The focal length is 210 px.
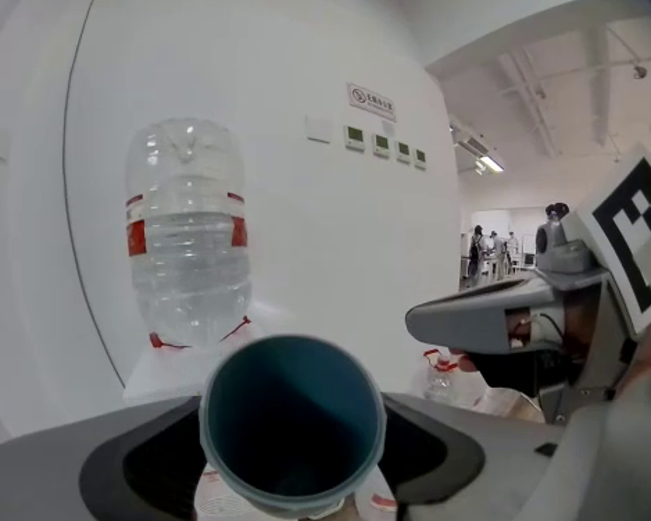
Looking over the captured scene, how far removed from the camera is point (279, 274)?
678 millimetres

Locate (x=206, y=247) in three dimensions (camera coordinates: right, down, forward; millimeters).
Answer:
(-218, -28, 348)

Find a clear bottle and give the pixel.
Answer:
[189, 232]

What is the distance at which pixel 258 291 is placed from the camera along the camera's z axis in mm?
642

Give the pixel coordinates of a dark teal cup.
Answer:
(292, 417)

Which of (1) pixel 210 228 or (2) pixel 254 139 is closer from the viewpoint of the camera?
(1) pixel 210 228

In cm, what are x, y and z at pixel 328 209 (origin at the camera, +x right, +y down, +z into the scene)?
(1.2, -18.7, 76.7)

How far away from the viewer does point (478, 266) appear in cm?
400.6

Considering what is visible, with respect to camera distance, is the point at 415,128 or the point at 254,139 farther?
the point at 415,128

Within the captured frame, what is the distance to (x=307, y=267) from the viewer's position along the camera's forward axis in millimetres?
730

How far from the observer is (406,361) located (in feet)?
3.49

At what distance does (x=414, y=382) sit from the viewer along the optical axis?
3.496 ft

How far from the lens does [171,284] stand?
0.31 metres

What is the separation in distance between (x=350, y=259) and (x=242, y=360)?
2.479 feet

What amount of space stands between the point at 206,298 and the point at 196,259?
0.08 m

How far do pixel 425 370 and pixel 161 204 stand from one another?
1.33 meters

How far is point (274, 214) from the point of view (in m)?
0.66

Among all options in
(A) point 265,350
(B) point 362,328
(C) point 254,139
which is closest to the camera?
(A) point 265,350

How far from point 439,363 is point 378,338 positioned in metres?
0.42
